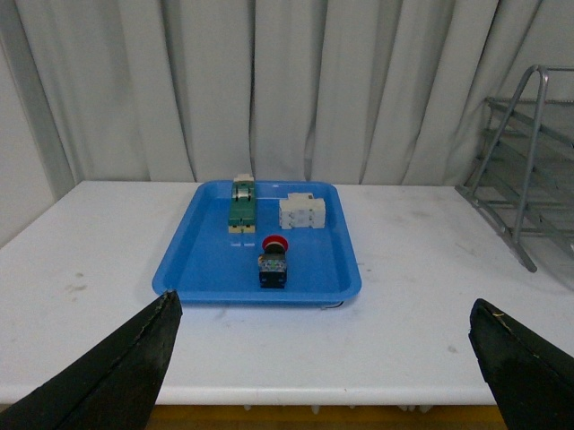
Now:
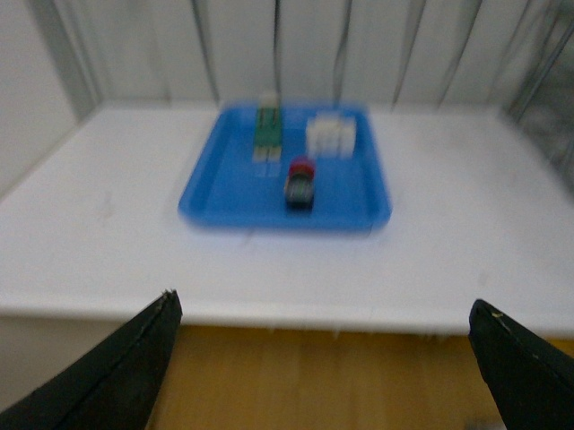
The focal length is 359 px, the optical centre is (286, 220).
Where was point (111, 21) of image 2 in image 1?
[98, 107]
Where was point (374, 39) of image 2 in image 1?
[339, 126]
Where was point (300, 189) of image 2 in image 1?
[273, 260]
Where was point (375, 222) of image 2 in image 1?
[346, 294]
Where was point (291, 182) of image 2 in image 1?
[265, 255]
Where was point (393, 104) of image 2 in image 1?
[359, 181]
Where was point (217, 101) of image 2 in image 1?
[195, 180]
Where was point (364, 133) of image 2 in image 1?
[334, 211]
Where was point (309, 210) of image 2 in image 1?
[283, 283]
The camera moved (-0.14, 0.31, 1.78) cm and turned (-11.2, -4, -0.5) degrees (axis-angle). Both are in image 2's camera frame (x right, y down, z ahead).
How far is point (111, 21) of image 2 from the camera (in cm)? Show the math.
Same point in image 1: (98, 107)
Lens distortion: small
Without the rotation = (98, 107) rotated by (11.2, 4, 0.5) degrees = (116, 28)
Disparity in y = 28 - 21 = 7 px, too small to triangulate
Estimated depth ~ 61.3 cm
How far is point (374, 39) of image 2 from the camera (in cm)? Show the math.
Same point in image 1: (339, 126)
Lens distortion: small
Without the rotation = (339, 126) rotated by (11.2, 4, 0.5) degrees = (371, 45)
Disparity in y = 45 - 39 = 6 px, too small to triangulate
Estimated depth ~ 61.5 cm
